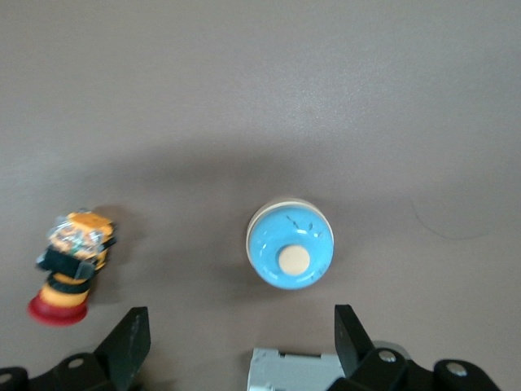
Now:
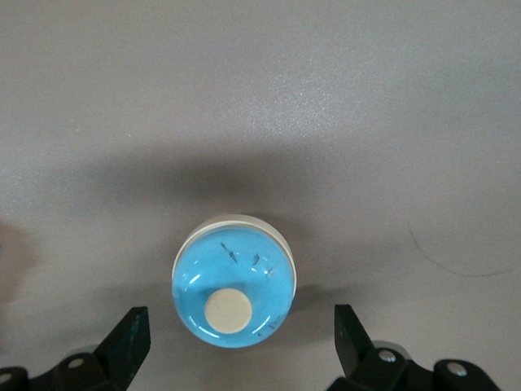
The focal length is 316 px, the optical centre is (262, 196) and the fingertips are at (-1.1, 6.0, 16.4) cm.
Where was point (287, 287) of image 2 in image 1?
[329, 246]
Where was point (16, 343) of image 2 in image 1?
[130, 292]
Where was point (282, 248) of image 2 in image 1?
[323, 219]
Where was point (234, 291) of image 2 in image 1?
[299, 246]
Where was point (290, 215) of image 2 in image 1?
[325, 195]
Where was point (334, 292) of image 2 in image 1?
[358, 252]
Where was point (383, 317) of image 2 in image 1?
[393, 270]
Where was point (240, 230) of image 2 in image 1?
[297, 208]
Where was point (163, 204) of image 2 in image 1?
[237, 191]
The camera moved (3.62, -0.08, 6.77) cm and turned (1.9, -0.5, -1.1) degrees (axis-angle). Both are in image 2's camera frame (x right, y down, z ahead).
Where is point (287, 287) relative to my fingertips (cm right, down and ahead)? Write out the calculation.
In image 1: (329, 246)
Lens distortion: small
Without the rotation = (329, 246) rotated by (-1.9, 0.5, 1.1) degrees = (331, 258)
Parallax in x = 331 − 287 = 44 px
Pixels from centre = 331 − 262 = 69 px
Depth = (focal length × move right − pixels from centre × move ahead) / parallax = (316 × 3.62 − 69 × 6.77) / 44 = (1143.92 − 467.13) / 44 = 676.79 / 44 = 15.4 cm
Right of the camera = (x − centre x) × depth / focal length = (287 − 262) × 15.4 / 316 = 1.2 cm
Down from the camera = (y − centre y) × depth / focal length = (287 − 196) × 15.4 / 316 = 4.4 cm
Offset = (right, down, depth) − fingertips = (1.2, 4.4, 15.4) − (-1.1, 6.0, 16.4) = (2.3, -1.6, -1.0) cm
Between the fingers? maybe
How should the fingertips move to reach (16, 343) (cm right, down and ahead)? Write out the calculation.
In image 1: (130, 292)
Lens distortion: small
Without the rotation = (130, 292) rotated by (-1.9, 0.5, 1.1) degrees = (130, 301)
Parallax in x = 130 − 16 = 114 px
Pixels from centre = 130 − 262 = -132 px
Depth = (focal length × move right − pixels from centre × move ahead) / parallax = (316 × 3.62 − (-132) × 6.77) / 114 = (1143.92 − (-893.64)) / 114 = 2037.56 / 114 = 17.9 cm
Right of the camera = (x − centre x) × depth / focal length = (16 − 262) × 17.9 / 316 = -13.9 cm
Down from the camera = (y − centre y) × depth / focal length = (343 − 196) × 17.9 / 316 = 8.3 cm
Offset = (right, down, depth) − fingertips = (-13.9, 8.3, 17.9) − (-1.1, 6.0, 16.4) = (-12.8, 2.3, 1.5) cm
Between the fingers? no
